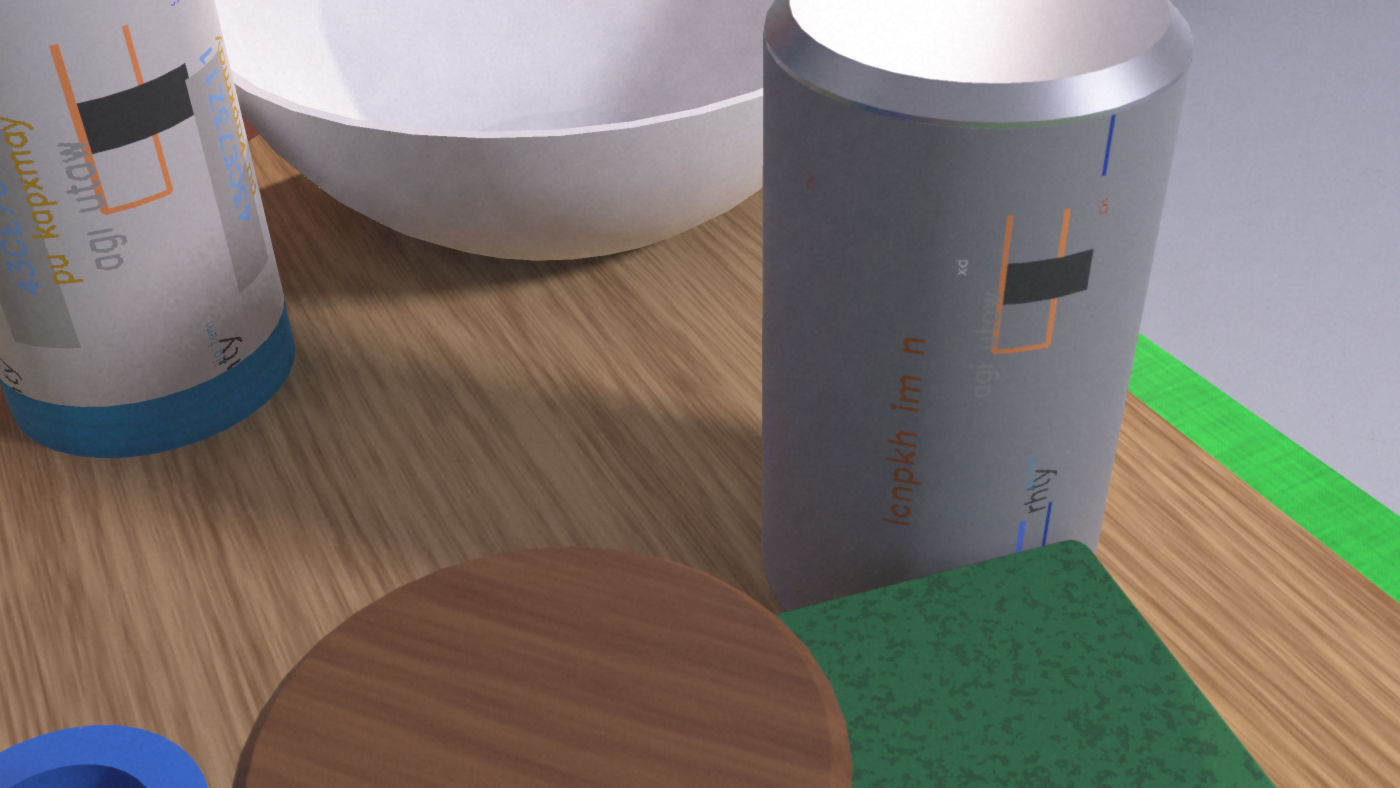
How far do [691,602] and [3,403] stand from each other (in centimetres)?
26.1

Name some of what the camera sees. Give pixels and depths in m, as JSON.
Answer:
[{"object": "can", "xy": [952, 274], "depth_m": 0.219}]

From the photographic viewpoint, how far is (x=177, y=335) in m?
0.323

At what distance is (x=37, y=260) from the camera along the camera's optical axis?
0.996 feet

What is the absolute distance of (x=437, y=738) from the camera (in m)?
0.141

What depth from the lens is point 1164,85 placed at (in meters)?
0.211

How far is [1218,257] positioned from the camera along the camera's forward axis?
5.364 ft

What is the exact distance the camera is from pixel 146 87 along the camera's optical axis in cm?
29.3

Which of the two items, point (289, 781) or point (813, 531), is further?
point (813, 531)

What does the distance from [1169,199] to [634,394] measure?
1.518 m

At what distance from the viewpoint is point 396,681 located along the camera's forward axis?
14.6 centimetres

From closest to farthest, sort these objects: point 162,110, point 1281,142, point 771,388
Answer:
point 771,388
point 162,110
point 1281,142

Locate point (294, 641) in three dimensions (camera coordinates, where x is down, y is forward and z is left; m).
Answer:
(0.049, 0.289, 0.080)

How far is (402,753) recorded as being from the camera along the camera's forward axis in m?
0.139

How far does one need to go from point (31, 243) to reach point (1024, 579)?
0.209 m

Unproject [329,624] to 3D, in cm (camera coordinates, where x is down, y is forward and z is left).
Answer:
(4.6, 29.3, 7.4)

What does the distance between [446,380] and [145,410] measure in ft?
0.226
